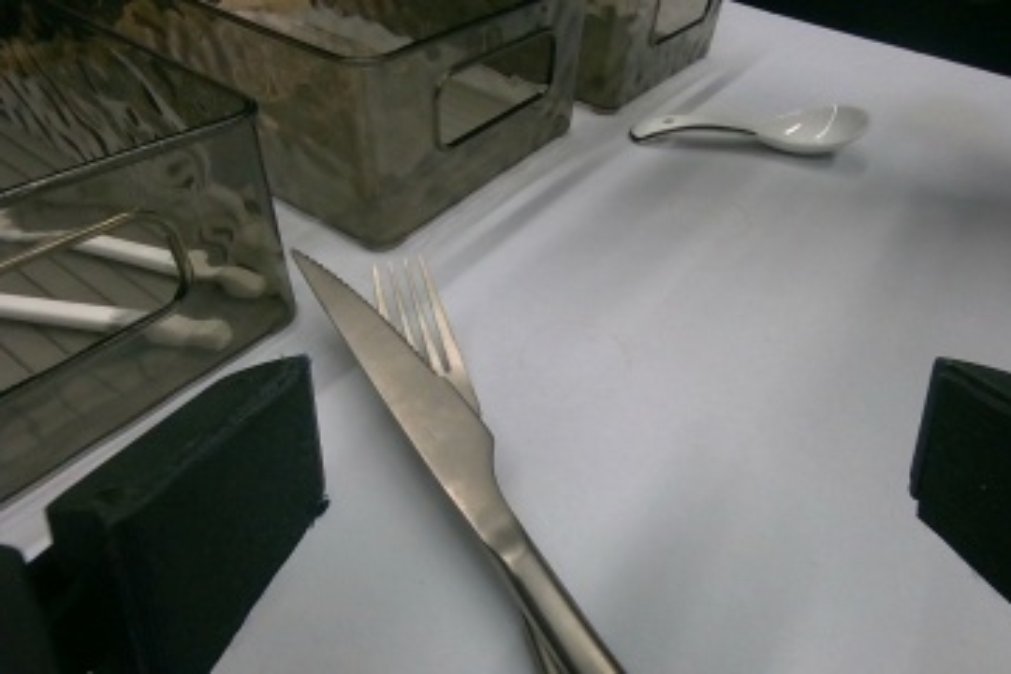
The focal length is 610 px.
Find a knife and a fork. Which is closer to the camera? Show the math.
Knife: at (447, 433), depth ~ 17.2 cm
Fork: at (411, 307), depth ~ 22.6 cm
Depths: 17.2 < 22.6
Closer: knife
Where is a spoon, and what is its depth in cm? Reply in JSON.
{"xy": [807, 133], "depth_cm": 34.5}
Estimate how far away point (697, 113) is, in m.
0.35
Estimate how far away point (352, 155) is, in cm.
21.9
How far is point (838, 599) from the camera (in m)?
0.17
